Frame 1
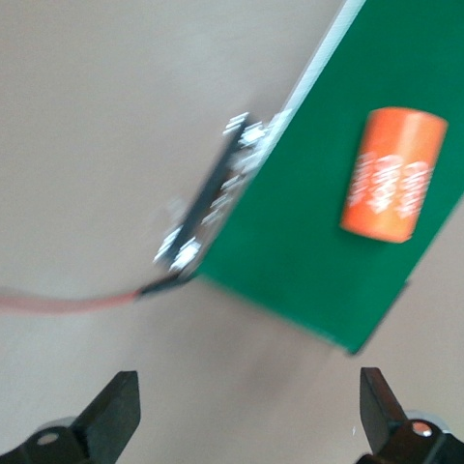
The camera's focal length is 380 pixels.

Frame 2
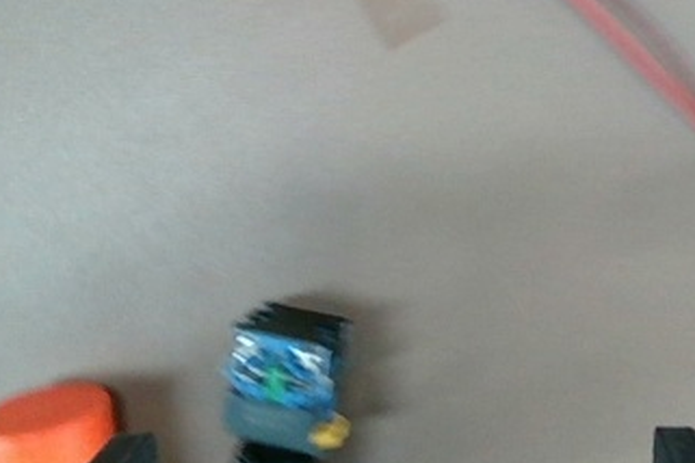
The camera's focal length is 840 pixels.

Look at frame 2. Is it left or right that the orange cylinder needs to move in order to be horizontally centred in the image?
right

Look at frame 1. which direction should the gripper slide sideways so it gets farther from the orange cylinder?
left

